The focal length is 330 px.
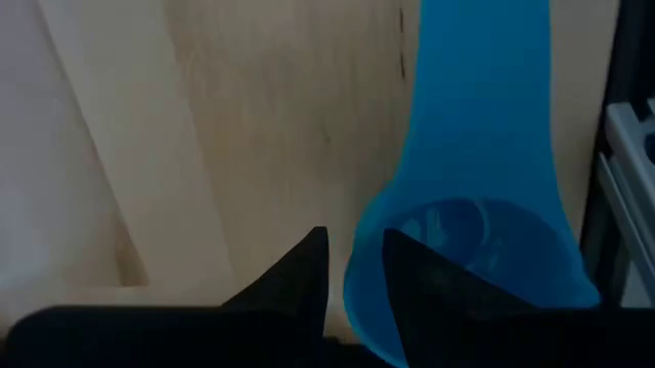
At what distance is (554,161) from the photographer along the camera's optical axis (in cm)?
12.5

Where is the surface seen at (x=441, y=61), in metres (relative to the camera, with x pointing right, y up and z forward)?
(0.037, 0.041, 0.109)

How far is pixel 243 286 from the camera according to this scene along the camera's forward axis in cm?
16.1

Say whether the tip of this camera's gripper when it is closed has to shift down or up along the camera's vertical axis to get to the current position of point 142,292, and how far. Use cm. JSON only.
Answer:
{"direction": "down", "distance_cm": 3.5}

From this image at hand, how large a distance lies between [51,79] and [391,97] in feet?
0.44

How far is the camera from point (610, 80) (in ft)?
0.37

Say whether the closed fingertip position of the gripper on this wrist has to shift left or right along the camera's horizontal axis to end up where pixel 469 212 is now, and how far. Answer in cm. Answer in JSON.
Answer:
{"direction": "right", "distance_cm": 3.9}

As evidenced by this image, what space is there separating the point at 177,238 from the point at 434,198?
0.12 metres

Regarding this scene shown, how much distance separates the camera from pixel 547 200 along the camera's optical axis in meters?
0.11

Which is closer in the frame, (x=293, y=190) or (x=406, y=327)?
(x=406, y=327)

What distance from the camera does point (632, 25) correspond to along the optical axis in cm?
10.6

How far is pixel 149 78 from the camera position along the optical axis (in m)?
0.13

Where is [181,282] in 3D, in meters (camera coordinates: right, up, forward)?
(-0.073, -0.047, 0.163)

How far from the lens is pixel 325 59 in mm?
119

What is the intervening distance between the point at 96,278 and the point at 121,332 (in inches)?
6.54

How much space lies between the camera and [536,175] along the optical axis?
0.11 metres

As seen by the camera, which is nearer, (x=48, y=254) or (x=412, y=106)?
(x=412, y=106)

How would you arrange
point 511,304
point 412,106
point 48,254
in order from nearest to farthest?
point 511,304, point 412,106, point 48,254

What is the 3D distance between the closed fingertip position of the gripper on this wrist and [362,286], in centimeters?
1.8

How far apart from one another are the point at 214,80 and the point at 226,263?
8.3 centimetres

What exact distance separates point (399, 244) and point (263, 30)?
0.09 m

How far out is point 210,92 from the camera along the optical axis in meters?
0.13

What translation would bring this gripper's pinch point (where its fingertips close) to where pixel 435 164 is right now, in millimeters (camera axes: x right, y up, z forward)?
(26, 27, 5)

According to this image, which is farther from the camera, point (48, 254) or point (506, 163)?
point (48, 254)

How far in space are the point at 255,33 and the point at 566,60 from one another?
109mm

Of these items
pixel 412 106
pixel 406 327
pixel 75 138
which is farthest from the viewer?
pixel 75 138

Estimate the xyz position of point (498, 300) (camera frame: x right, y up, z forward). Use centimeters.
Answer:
(3.2, -2.1, 6.2)
